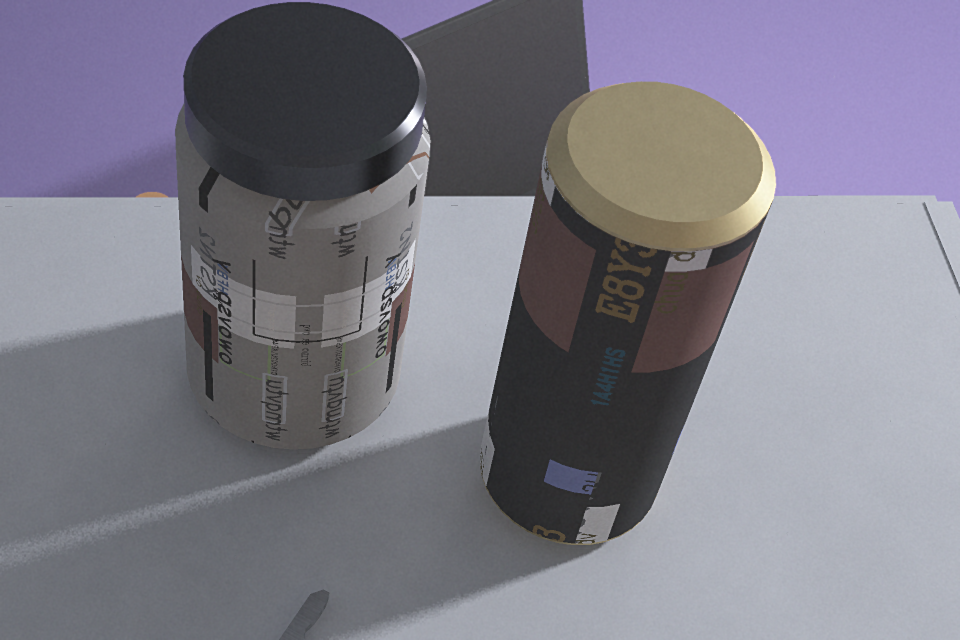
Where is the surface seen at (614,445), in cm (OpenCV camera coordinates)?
(3.4, 3.2, 38.3)

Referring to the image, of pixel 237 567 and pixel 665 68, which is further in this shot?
pixel 665 68

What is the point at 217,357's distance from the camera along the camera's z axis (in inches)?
15.98

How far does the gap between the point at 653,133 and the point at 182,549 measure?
0.175 meters

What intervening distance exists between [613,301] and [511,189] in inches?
37.60

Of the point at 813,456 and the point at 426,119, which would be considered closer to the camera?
the point at 813,456

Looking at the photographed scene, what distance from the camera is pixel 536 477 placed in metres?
0.403

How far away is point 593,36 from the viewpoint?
147.8 centimetres

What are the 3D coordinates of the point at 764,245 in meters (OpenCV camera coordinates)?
(0.097, -0.025, 0.510)

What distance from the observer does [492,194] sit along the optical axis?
1.278 m

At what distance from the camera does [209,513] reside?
1.373 feet

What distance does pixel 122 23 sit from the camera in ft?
4.616

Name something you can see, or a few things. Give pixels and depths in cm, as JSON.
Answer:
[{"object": "jar", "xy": [299, 219], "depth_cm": 35.6}]

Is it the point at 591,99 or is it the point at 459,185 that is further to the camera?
the point at 459,185

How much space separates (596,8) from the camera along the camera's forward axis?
1.506 metres

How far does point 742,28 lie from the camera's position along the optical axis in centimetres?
151.5

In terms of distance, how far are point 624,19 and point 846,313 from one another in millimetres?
1049

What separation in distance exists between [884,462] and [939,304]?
73 millimetres
